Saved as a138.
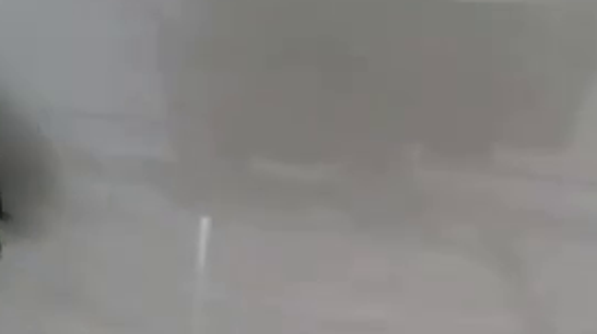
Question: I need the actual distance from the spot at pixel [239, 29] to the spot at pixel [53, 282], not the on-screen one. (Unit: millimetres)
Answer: 83 millimeters

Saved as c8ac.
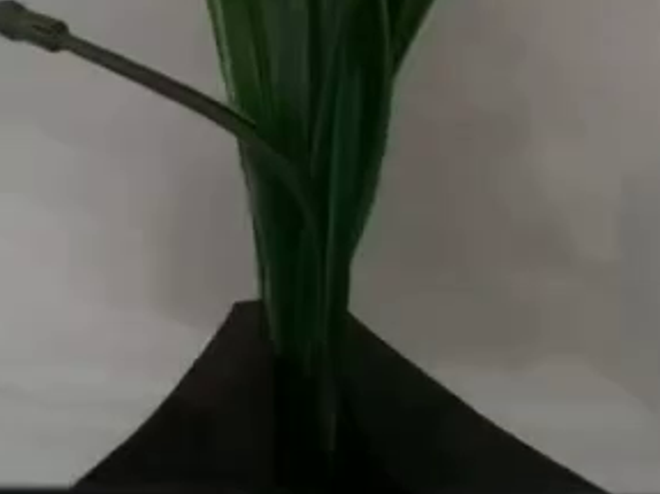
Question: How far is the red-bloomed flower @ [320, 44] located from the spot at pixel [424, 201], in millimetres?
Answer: 53 millimeters

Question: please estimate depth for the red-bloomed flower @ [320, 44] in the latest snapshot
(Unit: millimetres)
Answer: 91 millimeters

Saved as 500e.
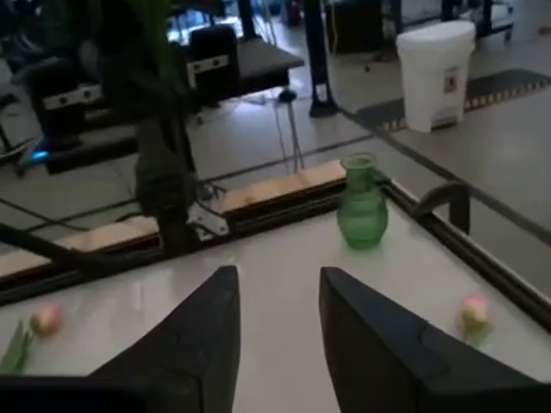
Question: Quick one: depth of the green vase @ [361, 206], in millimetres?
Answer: 645 millimeters

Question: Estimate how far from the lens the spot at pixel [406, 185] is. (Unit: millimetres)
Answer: 2546 millimeters

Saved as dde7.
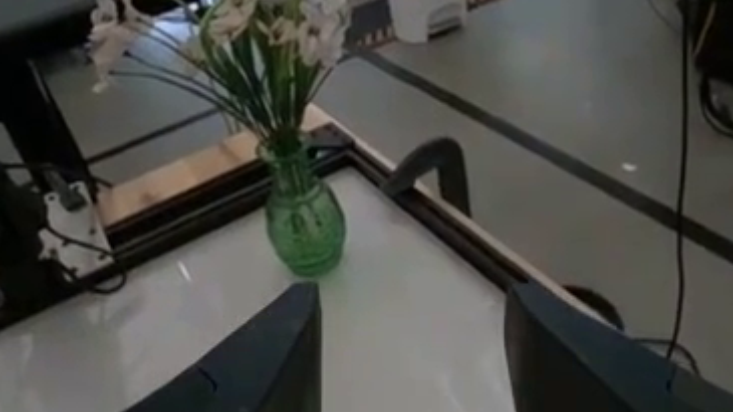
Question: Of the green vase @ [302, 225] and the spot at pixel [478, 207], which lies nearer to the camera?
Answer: The green vase @ [302, 225]

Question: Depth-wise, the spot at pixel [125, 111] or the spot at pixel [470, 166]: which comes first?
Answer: The spot at pixel [470, 166]

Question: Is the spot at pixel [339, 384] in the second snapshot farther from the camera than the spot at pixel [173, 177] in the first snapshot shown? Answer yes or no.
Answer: No

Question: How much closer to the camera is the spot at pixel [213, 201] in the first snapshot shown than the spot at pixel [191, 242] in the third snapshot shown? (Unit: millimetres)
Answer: 554 millimeters

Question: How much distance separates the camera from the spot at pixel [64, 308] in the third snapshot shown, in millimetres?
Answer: 659 millimeters

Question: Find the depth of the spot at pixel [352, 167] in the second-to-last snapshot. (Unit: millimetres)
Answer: 632 millimeters

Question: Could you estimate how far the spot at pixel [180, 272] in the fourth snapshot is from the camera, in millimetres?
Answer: 666 millimeters

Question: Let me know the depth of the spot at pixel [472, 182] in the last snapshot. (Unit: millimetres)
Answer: 2202 millimeters

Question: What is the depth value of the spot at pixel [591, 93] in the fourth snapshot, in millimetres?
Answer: 2543 millimeters

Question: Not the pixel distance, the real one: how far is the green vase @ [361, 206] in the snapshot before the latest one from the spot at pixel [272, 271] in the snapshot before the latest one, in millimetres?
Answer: 158 millimeters

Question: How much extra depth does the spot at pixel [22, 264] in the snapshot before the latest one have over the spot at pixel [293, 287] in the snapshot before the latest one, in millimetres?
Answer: 129 millimeters

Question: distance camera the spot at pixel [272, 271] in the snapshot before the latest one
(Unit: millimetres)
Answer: 666 millimeters

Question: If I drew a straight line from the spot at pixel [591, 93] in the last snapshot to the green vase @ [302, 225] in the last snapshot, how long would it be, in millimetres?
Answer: 2206 millimeters

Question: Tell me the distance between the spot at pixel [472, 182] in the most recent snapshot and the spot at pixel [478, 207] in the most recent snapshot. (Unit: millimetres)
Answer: 146 millimeters

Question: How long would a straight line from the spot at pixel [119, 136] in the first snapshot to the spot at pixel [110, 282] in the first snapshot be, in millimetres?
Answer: 40 millimeters

